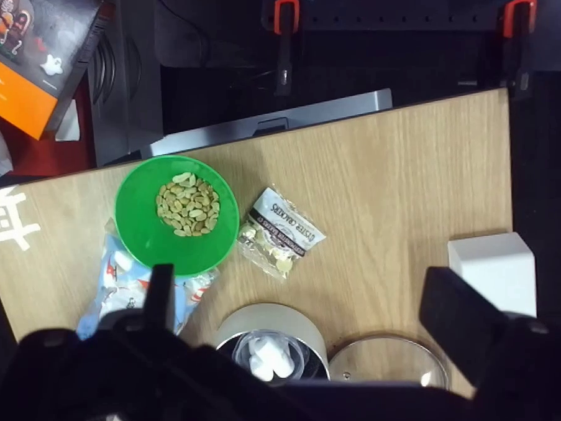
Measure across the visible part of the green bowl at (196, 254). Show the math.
Actual size: about 15.8 cm
Edges: (117, 195), (237, 233)
Size in pixels = sqrt((237 - 117)^2 + (233 - 195)^2) = 126 px
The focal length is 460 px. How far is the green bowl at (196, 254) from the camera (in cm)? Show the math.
Distance from the camera = focal length * actual size / size in pixels = 460 * 15.8 / 126 = 57.7 cm
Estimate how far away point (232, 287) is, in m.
0.65
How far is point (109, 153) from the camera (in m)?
0.95
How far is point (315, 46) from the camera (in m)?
0.58
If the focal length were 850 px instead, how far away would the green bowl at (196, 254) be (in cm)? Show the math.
Distance from the camera = focal length * actual size / size in pixels = 850 * 15.8 / 126 = 106.6 cm
